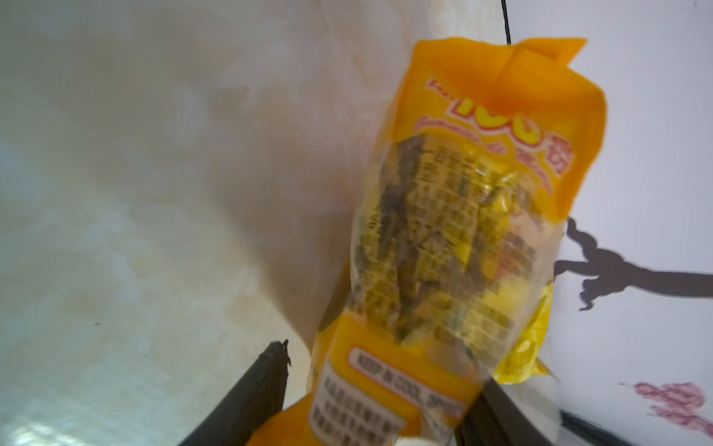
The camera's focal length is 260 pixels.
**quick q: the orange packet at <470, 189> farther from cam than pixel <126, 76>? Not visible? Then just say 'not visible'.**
No.

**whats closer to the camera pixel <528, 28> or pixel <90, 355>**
Pixel <90, 355>.

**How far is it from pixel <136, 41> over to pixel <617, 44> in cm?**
About 41.2 centimetres.

